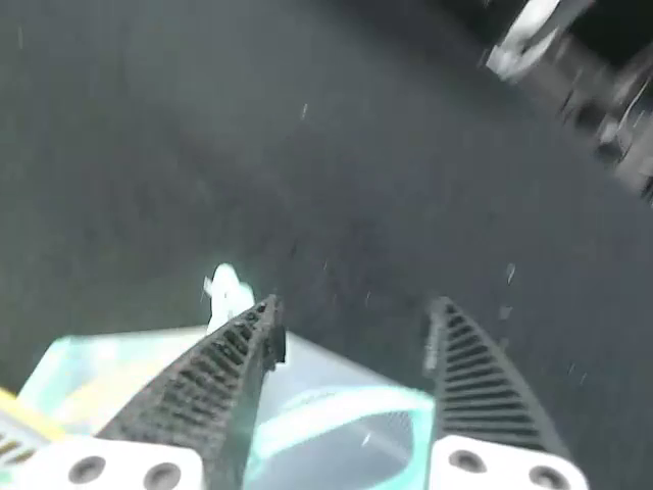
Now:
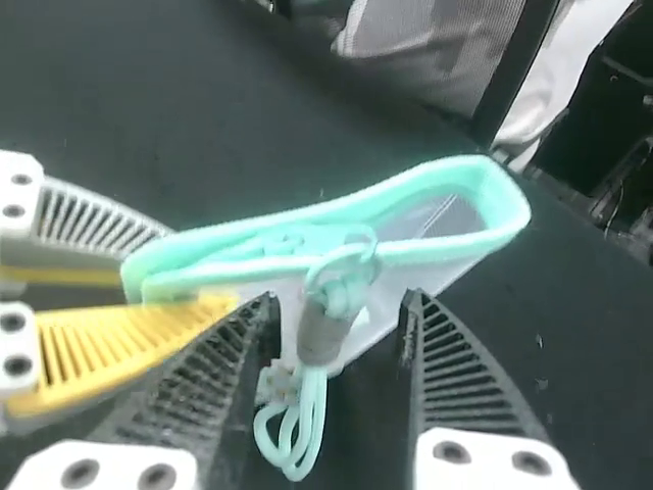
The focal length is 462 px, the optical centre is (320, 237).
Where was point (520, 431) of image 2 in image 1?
on the gripper
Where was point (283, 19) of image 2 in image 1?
out of view
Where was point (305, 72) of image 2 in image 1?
out of view
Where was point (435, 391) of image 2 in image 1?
on the gripper
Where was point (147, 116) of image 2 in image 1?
out of view
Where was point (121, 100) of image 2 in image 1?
out of view
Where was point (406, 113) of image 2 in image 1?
out of view
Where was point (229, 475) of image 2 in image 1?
on the gripper
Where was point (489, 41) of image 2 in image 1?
out of view
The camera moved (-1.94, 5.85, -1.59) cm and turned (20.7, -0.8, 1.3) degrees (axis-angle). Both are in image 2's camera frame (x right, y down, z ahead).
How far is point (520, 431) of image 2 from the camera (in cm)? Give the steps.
Same point in image 1: it moves with the camera, so can't triangulate
Depth by eye ~ 8.0 cm
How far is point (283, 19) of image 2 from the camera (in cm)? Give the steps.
Same point in image 1: out of view, so can't triangulate
Depth by eye ~ 60.3 cm
